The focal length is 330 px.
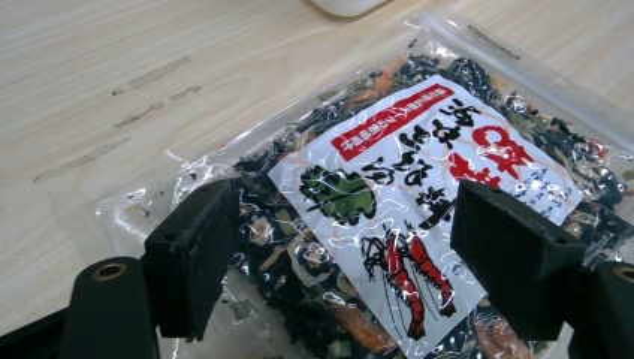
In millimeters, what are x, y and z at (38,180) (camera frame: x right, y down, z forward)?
(-140, 0, 161)

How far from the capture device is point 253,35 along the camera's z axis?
0.219m

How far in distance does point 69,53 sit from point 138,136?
8.6 cm

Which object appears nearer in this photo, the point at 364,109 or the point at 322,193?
the point at 322,193

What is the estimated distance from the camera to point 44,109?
182 mm

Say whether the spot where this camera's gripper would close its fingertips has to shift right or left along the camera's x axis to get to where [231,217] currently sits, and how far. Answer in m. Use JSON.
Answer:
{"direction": "left", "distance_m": 0.034}

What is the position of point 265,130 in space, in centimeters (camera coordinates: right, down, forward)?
(-2.7, -2.6, 17.1)

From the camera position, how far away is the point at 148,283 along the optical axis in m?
0.065

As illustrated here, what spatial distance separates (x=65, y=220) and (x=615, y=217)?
259 mm

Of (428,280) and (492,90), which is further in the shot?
(492,90)

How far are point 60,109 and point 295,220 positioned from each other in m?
0.153

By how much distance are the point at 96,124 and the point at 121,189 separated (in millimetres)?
46

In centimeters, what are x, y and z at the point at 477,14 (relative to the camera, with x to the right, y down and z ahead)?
(12.0, -12.4, 24.1)

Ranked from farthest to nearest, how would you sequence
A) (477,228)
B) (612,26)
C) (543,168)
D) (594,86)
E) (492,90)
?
(612,26) → (594,86) → (492,90) → (543,168) → (477,228)

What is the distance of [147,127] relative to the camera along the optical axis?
0.588ft

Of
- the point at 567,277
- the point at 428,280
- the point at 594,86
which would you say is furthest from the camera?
the point at 594,86

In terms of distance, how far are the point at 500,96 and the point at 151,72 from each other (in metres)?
0.208

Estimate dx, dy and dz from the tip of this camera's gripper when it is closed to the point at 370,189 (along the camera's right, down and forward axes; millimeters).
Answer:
(15, -3, 35)

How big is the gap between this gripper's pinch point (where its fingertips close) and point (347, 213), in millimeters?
31

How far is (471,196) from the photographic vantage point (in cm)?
9.0

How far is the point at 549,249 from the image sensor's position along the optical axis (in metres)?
0.067

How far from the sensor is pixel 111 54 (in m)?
0.205

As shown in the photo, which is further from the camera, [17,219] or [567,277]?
[17,219]

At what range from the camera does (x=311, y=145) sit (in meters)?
0.161

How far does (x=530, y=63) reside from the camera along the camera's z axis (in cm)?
21.7

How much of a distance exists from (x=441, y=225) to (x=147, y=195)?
0.141 meters

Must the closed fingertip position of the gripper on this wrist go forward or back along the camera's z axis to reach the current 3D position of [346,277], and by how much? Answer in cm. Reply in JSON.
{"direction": "forward", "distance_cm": 1.8}
